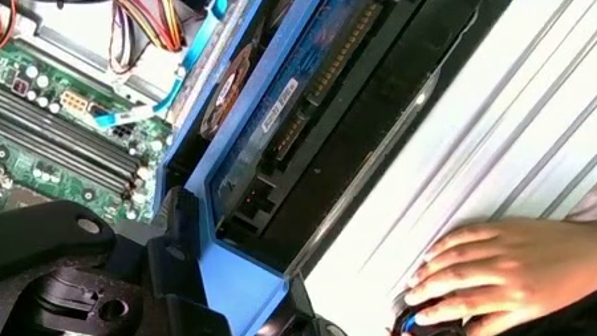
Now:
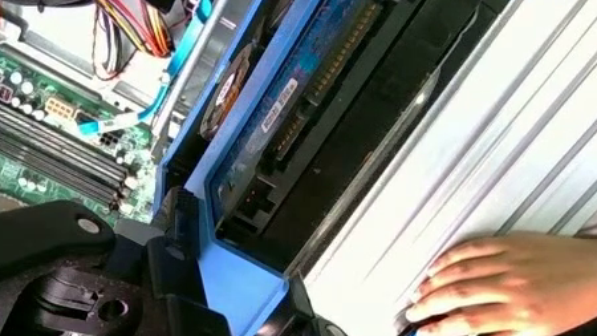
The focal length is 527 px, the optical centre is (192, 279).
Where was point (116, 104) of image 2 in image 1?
[127, 97]
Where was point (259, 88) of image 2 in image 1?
moved
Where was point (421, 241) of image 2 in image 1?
[418, 227]
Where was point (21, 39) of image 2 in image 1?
[36, 34]
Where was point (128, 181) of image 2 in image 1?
[140, 171]
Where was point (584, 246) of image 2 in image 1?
[572, 230]
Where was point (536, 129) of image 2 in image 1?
[528, 119]
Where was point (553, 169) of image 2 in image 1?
[544, 157]
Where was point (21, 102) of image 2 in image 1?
[37, 96]
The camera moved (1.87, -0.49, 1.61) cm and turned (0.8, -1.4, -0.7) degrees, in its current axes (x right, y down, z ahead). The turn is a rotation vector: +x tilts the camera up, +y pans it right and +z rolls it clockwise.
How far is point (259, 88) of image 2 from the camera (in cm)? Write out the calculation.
In image 1: it moved, so can't triangulate
Depth by eye ≈ 15.2 cm
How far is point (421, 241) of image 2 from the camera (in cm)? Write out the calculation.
In image 1: (418, 227)
Lens distortion: small
Corrected for the turn = (418, 227) rotated by (-0.8, 1.4, 0.7) degrees = (434, 237)
Parallax in x = 434 - 421 = 13 px
Pixels from centre = 434 - 192 = 242 px
Depth = (focal length · move right - pixels from centre · move ahead) / parallax = (527 · 1.87 - 242 · 1.61) / 13 = (985.49 - 389.62) / 13 = 595.87 / 13 = 45.8 cm
